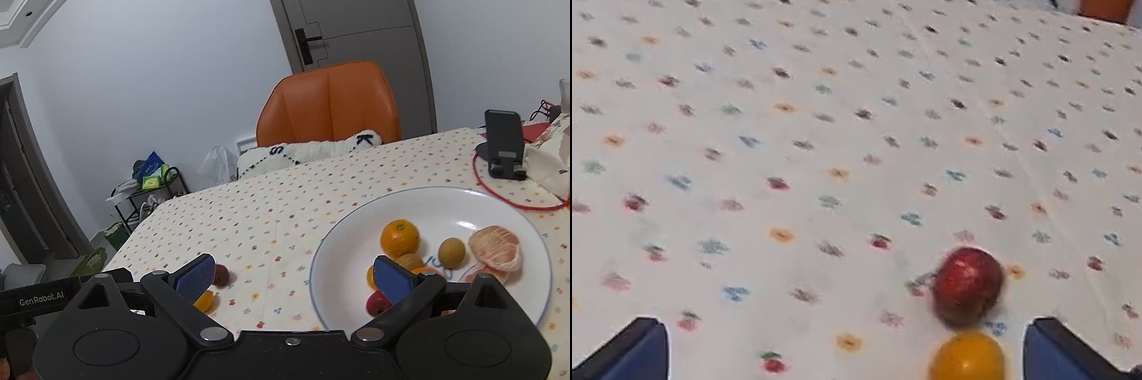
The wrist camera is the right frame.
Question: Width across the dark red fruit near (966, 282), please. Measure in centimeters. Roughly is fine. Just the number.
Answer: 2

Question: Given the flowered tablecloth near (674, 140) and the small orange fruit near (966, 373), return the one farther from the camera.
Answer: flowered tablecloth

